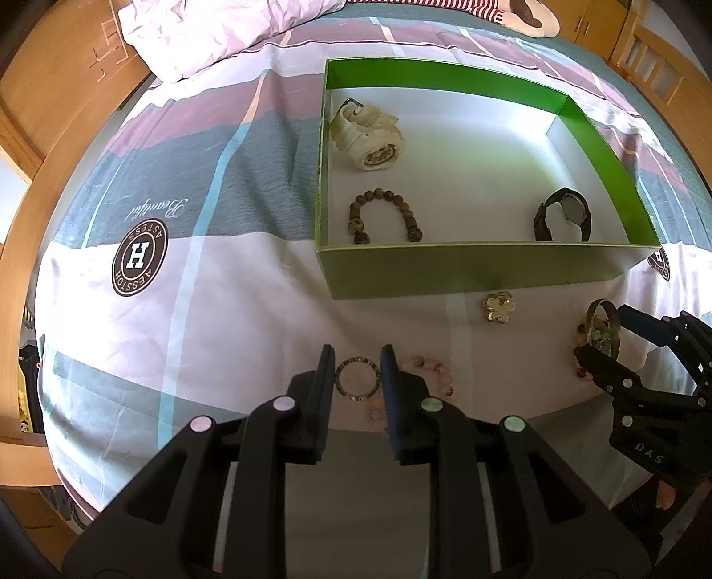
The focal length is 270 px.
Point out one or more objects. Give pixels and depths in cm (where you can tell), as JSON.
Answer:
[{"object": "green box", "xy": [467, 269], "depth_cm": 14.3}, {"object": "black watch", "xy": [563, 214], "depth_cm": 20.7}, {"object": "brown bead bracelet", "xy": [382, 216]}, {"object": "patterned bedspread", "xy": [177, 249], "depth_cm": 20.2}, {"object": "crumpled white pillow", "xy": [213, 31]}, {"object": "white watch", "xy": [366, 132], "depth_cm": 18.4}]

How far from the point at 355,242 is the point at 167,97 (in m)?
0.458

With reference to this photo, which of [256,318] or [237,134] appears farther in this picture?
[237,134]

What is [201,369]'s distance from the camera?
167 millimetres

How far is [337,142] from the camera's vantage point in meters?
0.194

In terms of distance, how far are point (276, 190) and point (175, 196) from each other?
0.116 meters

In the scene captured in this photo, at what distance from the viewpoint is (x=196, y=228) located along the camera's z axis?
0.682ft

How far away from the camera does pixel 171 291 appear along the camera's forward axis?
18.8cm

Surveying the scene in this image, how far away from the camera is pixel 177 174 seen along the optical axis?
0.235m

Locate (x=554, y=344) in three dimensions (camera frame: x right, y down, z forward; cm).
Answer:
(15.2, 4.6, 16.6)

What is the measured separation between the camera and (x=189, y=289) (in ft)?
0.618

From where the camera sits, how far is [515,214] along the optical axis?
206 mm

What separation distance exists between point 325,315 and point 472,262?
0.322 feet

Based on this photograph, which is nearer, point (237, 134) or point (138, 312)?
point (138, 312)

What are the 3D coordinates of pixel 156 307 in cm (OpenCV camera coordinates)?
(-16.5, 2.0, 18.3)

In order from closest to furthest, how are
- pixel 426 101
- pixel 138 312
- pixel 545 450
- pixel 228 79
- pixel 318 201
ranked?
pixel 545 450 < pixel 318 201 < pixel 138 312 < pixel 426 101 < pixel 228 79

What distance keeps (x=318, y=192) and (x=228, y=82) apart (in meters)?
0.368

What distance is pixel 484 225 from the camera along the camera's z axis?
201 millimetres
